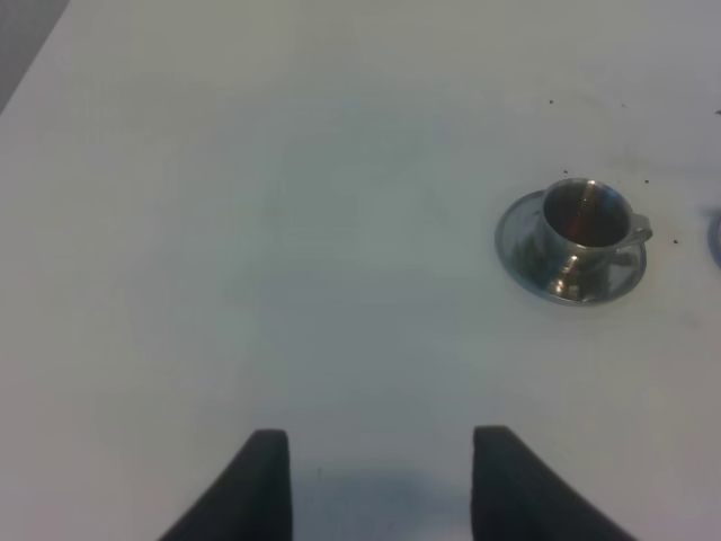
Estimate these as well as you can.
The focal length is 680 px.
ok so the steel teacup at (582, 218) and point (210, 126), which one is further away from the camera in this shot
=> point (210, 126)
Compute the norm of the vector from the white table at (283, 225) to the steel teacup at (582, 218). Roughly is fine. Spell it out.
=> eighteen centimetres
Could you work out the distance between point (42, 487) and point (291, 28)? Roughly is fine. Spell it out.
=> thirty-nine centimetres
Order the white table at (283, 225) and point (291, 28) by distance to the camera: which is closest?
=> the white table at (283, 225)
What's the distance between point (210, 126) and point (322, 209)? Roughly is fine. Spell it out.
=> eleven centimetres
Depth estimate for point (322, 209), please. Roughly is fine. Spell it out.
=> forty-five centimetres
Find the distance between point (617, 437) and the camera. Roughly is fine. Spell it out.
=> thirty-six centimetres
